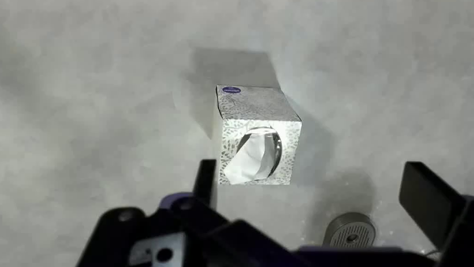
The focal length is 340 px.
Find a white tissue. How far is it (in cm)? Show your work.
Pixel: (249, 167)
Edge pixels: (237, 183), (271, 138)
Apparent span = sqrt((271 - 237)**2 + (183 - 138)**2) = 56 px
Actual span ~ 8.0 cm
Distance = focal length * actual span / apparent span = 340 * 8.0 / 56 = 48.6 cm
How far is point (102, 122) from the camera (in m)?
0.574
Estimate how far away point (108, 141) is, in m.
0.593
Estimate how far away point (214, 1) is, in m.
0.510
